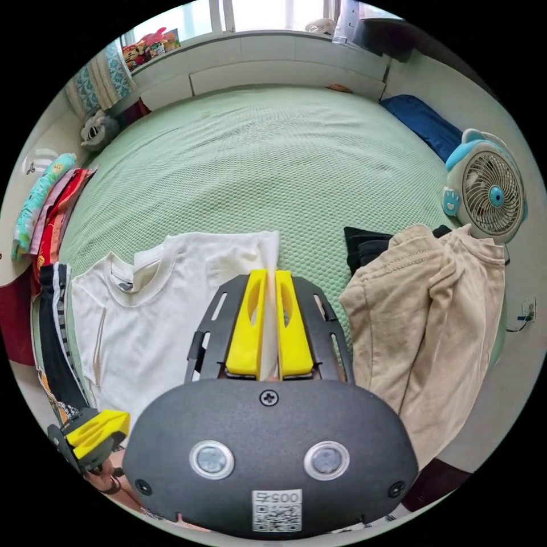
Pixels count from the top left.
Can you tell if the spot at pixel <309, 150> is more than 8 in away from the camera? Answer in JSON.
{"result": true}
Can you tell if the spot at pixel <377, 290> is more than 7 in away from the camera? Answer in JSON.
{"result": false}
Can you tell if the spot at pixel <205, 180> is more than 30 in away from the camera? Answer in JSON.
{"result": false}
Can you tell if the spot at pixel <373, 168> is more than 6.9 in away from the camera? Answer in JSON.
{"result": true}
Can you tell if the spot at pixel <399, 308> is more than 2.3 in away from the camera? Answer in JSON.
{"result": true}
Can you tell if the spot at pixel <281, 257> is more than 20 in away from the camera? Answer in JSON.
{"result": false}
